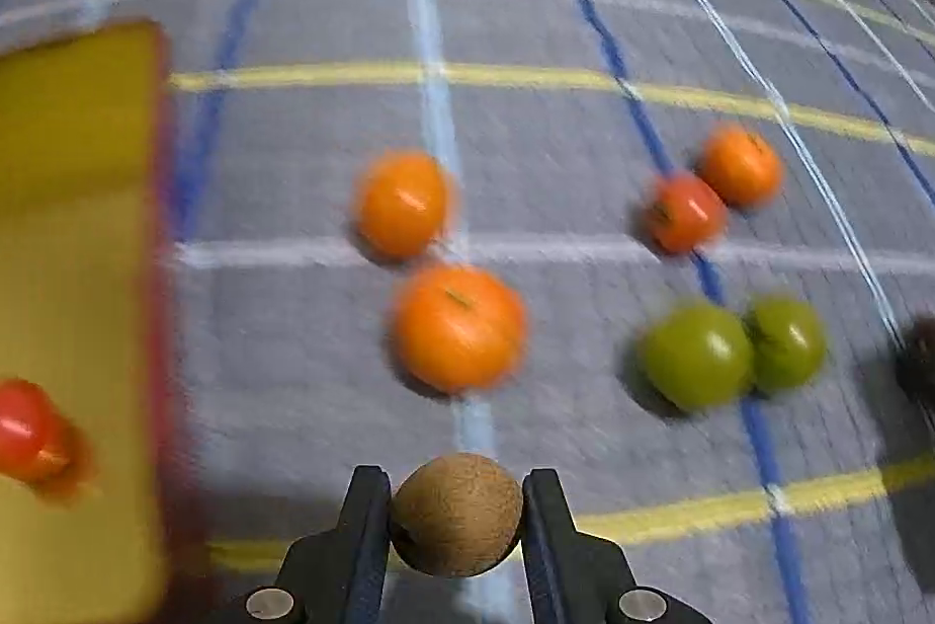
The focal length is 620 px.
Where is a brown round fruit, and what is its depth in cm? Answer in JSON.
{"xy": [457, 513], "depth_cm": 10.7}
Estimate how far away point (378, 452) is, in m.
0.188
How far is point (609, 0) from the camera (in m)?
0.361
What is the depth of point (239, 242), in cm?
22.4
